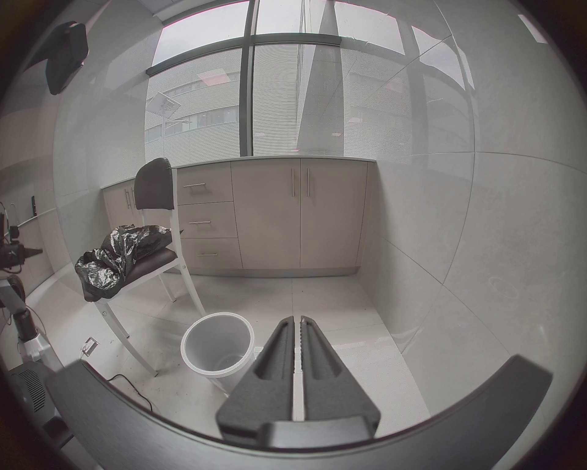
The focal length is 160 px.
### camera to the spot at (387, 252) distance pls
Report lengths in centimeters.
70.7 cm

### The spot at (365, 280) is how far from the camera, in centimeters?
93.3 cm

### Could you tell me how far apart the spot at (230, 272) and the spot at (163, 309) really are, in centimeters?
51.9 cm

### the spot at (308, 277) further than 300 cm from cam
no

